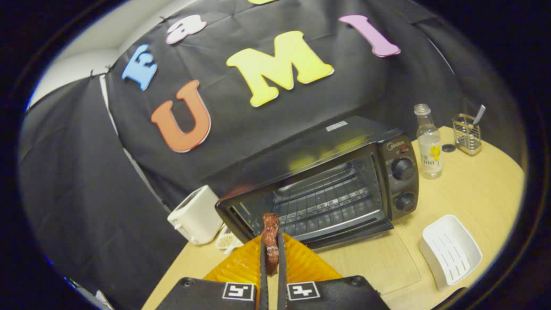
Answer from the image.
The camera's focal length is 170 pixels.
Query: Checking: how far is the point at (360, 206) from my camera right now? Answer in cm.
Result: ~31.3 centimetres
Query: What distance separates the point at (247, 140) from the camera? Answer in cm.
Result: ~64.3 centimetres
Query: Where in the image can you see the white toaster?
Result: (193, 217)
